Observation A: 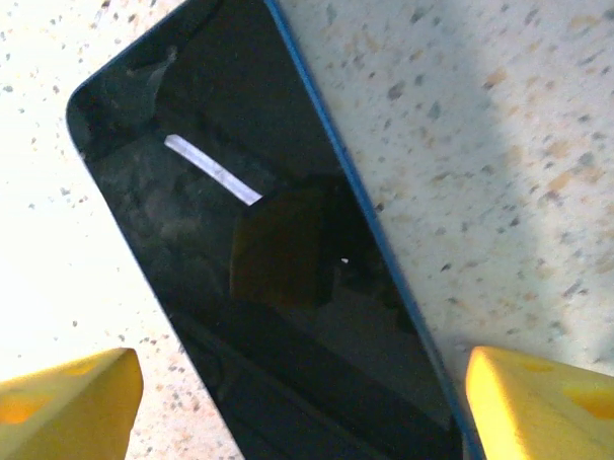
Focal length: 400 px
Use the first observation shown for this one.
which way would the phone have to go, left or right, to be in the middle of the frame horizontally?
right
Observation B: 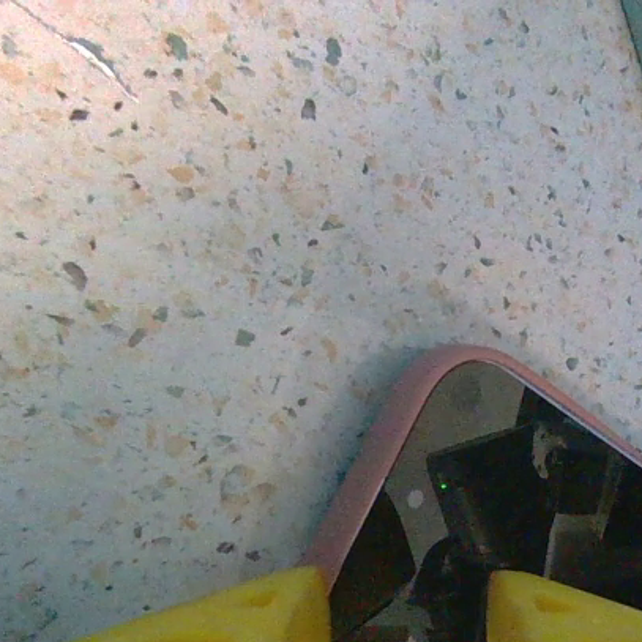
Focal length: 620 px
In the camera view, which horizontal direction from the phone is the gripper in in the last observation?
left
